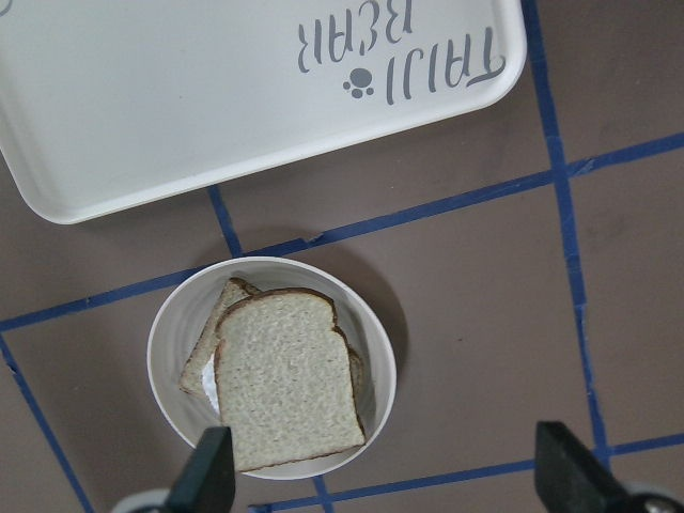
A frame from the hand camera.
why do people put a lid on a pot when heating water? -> It traps heat and steam, so the water boils sooner and uses less energy.
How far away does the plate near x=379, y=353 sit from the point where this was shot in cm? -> 38.5
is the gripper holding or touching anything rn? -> Nothing, the jaws are open.
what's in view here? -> A white tray with dark lettering and a paw print, a round white dish with bread slices, blue tape lines on a brown surface, and the dark gripper tips.
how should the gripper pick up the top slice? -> Pinch it lightly by the crust edges and lift slowly, since it's soft and squashes or tears easily.
